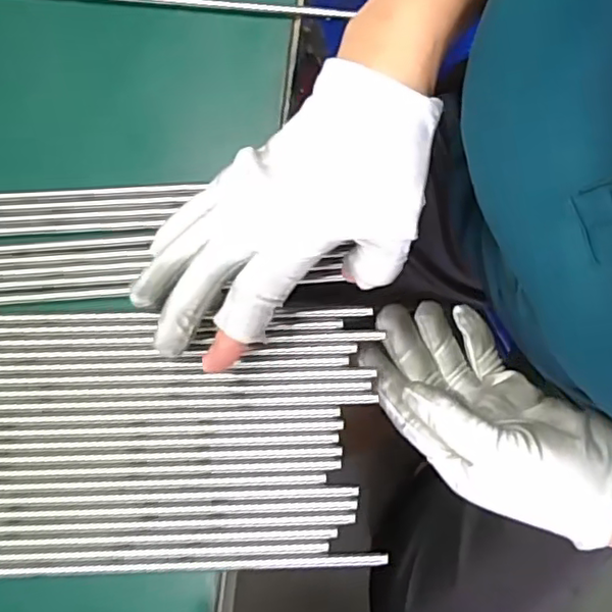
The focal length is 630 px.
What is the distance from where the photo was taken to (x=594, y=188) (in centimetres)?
19.7

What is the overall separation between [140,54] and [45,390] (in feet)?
0.60

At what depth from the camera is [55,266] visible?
350mm

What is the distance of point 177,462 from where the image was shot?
328 millimetres

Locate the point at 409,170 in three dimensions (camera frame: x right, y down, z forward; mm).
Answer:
(47, -60, 268)

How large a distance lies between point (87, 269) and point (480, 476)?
217mm

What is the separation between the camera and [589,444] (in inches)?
11.00

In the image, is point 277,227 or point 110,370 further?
point 110,370

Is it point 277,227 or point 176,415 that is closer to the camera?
point 277,227

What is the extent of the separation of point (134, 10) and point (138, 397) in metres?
0.21

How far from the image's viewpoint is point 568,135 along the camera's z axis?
204 mm

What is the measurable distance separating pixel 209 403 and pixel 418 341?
0.350 feet

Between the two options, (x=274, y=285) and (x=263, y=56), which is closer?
(x=274, y=285)

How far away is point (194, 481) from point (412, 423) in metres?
0.11

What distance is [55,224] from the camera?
353mm

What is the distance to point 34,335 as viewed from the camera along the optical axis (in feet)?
1.14

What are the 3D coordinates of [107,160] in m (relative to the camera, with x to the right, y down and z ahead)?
(-0.102, -0.082, 0.374)

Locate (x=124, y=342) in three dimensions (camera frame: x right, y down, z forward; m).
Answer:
(-0.082, 0.015, 0.339)

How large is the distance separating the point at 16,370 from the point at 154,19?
0.20 m

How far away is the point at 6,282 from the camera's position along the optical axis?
354 mm

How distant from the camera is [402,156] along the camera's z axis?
0.871 feet
